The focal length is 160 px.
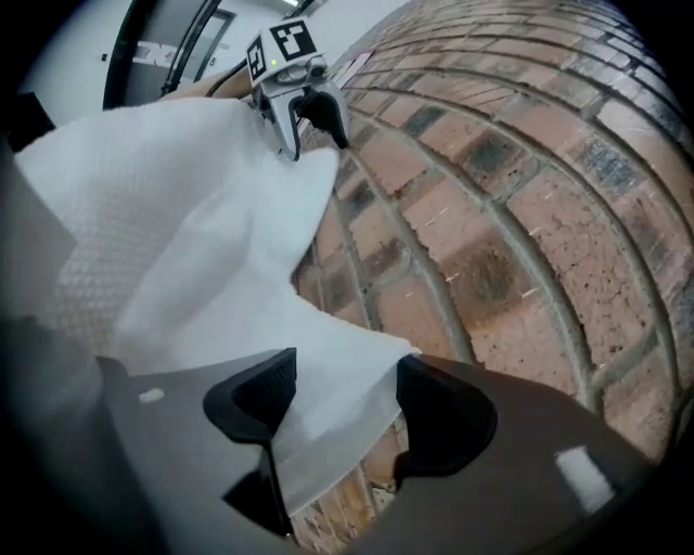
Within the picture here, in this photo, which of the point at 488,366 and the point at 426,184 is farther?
the point at 426,184

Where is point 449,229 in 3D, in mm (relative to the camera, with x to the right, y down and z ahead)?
(73, -33, 106)

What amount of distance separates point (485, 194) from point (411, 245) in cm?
6.7

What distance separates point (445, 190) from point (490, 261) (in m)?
0.07

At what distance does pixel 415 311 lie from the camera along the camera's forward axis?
114 millimetres

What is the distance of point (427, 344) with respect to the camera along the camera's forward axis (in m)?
0.10

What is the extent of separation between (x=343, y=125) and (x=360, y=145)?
0.04 metres

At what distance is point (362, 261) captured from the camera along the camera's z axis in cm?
16.8

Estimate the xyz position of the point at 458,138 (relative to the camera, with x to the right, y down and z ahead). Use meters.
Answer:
(0.097, -0.121, 0.103)

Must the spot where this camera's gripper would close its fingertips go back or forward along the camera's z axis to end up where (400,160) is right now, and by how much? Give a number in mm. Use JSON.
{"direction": "forward", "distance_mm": 47}

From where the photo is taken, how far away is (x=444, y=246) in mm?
107

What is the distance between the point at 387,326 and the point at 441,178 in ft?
0.44

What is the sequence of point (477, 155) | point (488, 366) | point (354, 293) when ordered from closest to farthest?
point (488, 366)
point (477, 155)
point (354, 293)

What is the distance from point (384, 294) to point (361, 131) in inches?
10.89

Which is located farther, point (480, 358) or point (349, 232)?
point (349, 232)

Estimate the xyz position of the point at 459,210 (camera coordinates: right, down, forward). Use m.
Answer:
(0.081, -0.046, 0.102)

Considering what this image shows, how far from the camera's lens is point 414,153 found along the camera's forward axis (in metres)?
0.14

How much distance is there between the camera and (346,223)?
204mm

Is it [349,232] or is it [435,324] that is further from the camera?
[349,232]

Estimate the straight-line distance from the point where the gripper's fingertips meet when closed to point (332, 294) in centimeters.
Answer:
9.4

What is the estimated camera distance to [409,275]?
0.12 m

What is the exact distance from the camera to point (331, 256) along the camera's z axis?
0.701ft

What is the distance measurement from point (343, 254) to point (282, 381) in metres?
0.15

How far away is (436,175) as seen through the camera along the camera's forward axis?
0.391 ft

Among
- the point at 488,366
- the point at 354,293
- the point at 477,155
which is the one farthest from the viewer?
the point at 354,293

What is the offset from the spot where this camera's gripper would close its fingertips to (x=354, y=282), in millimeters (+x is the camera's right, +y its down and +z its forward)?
(13, -44, 64)
